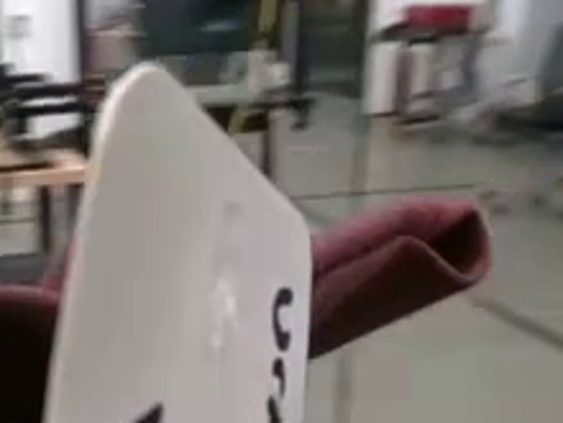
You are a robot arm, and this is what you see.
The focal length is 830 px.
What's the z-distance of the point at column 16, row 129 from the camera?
301.8 centimeters
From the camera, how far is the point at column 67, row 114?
311.8 centimeters
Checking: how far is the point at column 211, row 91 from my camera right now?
352.8 centimeters
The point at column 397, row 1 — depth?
578.6 centimeters
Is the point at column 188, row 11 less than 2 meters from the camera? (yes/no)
no
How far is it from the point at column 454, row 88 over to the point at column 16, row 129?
360.0 centimeters
